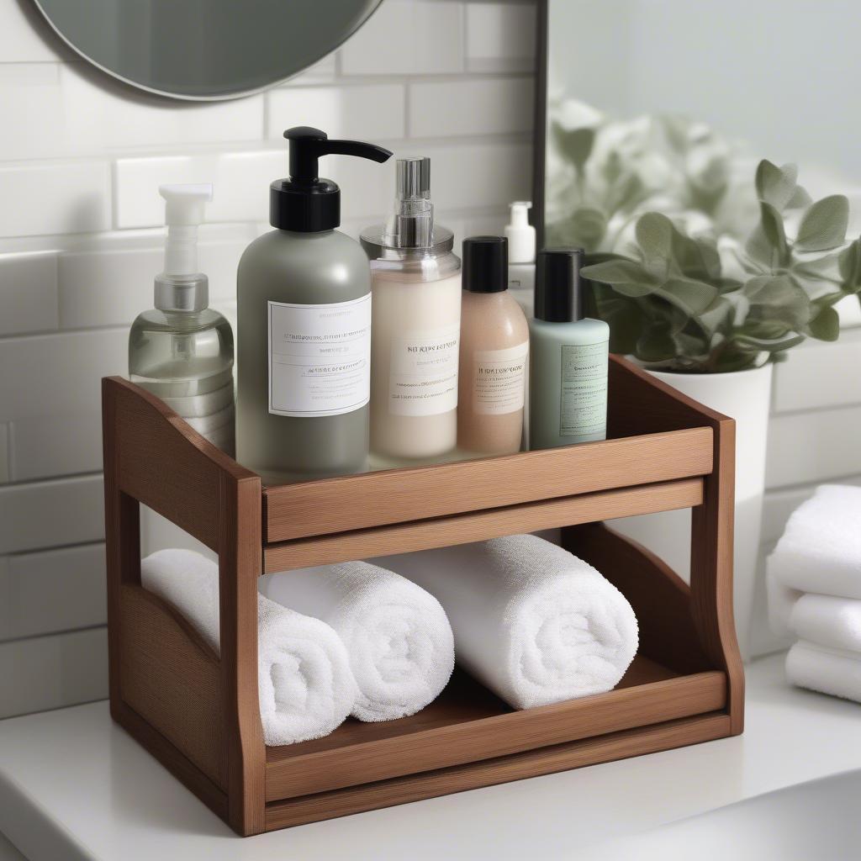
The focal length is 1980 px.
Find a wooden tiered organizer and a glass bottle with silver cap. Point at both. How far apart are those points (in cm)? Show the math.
Wooden tiered organizer: at (404, 521), depth ≈ 109.9 cm
Glass bottle with silver cap: at (413, 325), depth ≈ 114.0 cm
Gap across the image ≈ 11.1 cm
Depth gap = 114.0 - 109.9 = 4.1 cm
Total distance = √(gap across the image² + depth gap²) = √(11.1² + 4.1²) = 11.8 cm
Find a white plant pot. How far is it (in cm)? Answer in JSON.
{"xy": [749, 483], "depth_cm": 136.2}
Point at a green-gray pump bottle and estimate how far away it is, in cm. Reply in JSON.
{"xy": [303, 328], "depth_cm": 109.5}
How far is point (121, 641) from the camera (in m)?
1.221
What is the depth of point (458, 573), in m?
1.202
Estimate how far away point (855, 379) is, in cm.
154.4
